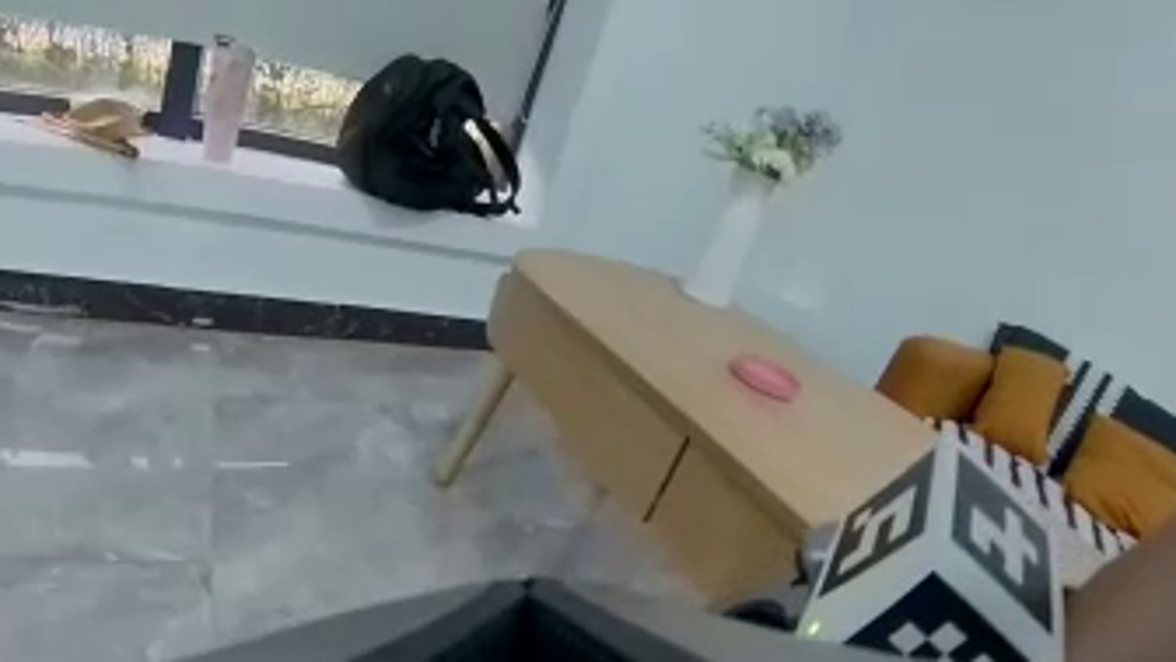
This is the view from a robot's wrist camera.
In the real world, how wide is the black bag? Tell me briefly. Looks like 38.9 cm.
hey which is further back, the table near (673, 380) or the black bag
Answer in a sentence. That's the black bag.
